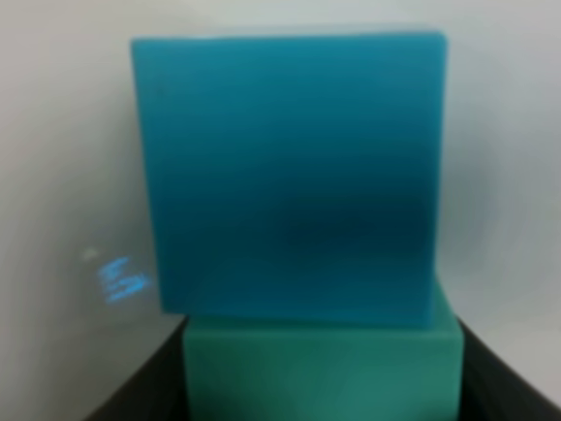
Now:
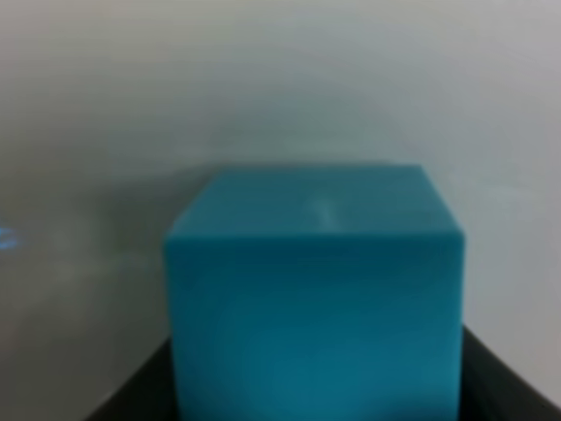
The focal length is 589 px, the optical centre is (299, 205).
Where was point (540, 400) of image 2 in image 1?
on the gripper
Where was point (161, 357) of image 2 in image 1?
on the gripper
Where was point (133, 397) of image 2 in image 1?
on the gripper
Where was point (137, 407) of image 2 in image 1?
on the gripper
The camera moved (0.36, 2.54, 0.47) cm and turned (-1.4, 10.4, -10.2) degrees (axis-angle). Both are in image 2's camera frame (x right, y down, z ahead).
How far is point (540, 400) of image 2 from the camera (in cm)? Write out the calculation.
In image 1: it moves with the camera, so can't triangulate
Estimated depth ≈ 8.8 cm
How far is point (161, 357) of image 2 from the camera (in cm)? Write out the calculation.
In image 1: it moves with the camera, so can't triangulate
Estimated depth ≈ 11.4 cm
